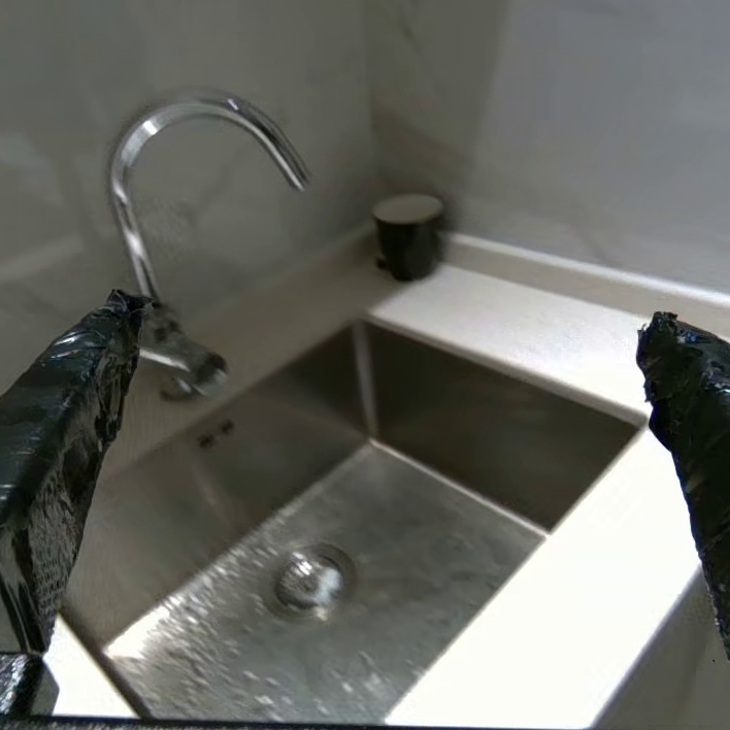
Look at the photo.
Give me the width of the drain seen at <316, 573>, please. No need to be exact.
10 centimetres

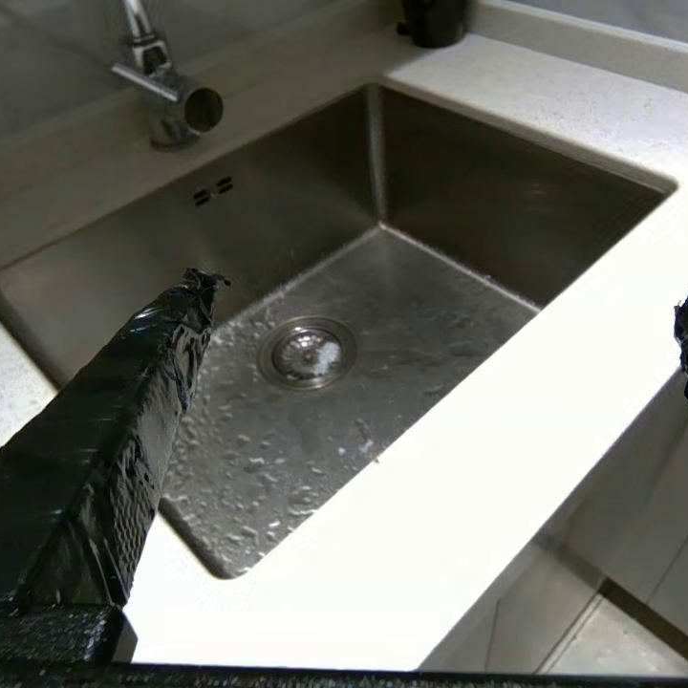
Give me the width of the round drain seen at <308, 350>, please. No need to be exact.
11 centimetres

